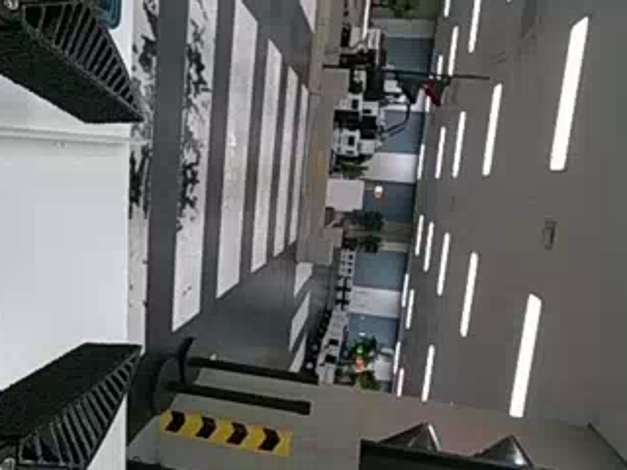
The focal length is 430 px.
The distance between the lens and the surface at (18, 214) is 0.43 m.
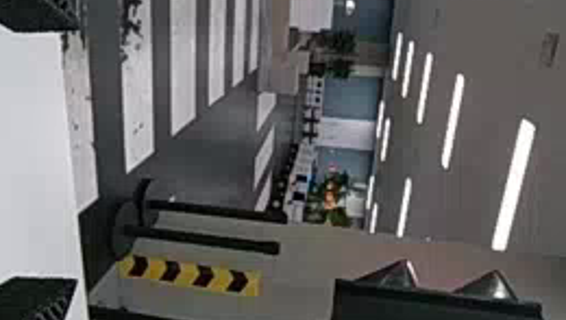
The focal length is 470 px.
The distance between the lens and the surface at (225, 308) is 2.59 m.
